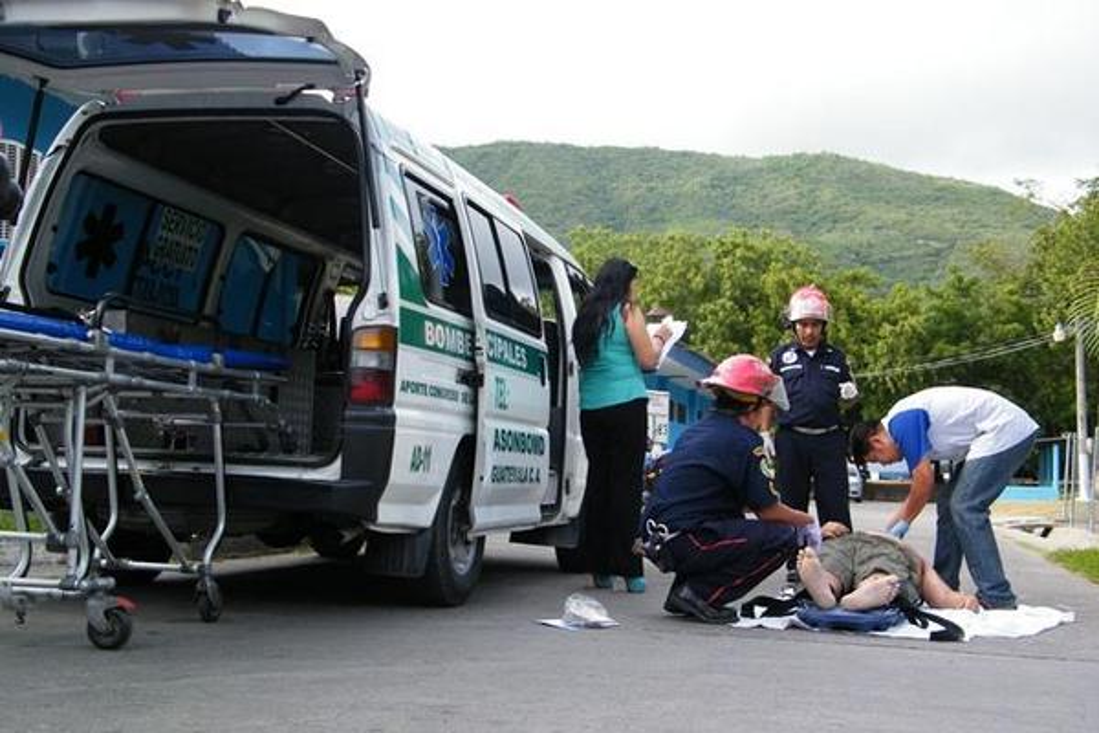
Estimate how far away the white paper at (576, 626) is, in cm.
647.3
